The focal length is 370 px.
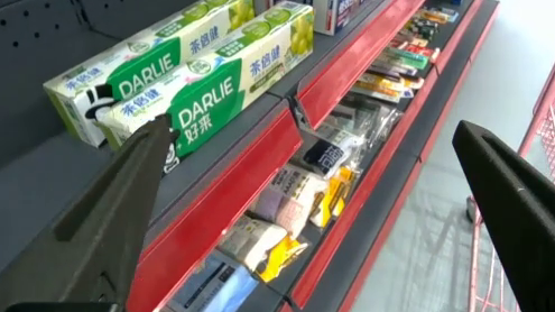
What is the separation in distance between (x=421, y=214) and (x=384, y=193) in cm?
20.5

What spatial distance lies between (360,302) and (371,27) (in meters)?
0.93

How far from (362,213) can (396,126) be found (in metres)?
0.38

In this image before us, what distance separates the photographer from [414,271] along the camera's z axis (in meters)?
1.21

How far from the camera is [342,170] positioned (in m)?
0.75

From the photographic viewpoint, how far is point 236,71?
0.988ft

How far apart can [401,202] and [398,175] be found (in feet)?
0.32

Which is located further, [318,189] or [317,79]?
[318,189]

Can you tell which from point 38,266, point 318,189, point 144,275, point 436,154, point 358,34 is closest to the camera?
point 38,266

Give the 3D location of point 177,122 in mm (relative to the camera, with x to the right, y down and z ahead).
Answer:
(-72, -24, 269)

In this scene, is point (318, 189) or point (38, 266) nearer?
point (38, 266)

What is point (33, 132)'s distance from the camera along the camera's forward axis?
1.090 feet

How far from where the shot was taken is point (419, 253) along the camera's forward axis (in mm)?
1248

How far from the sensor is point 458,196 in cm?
139.6

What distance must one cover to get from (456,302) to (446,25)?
0.93m

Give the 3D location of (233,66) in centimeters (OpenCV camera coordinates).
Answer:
(-3.5, -7.1, 29.7)

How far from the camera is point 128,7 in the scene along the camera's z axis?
51.8 centimetres

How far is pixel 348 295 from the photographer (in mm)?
1049

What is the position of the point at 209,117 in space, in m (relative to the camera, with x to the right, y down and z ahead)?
(-0.054, -0.030, 0.294)

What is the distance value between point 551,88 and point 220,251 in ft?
2.46

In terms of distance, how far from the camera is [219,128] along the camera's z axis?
309 millimetres

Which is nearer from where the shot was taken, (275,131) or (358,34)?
(275,131)

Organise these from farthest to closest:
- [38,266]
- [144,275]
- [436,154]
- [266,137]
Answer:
[436,154], [266,137], [144,275], [38,266]
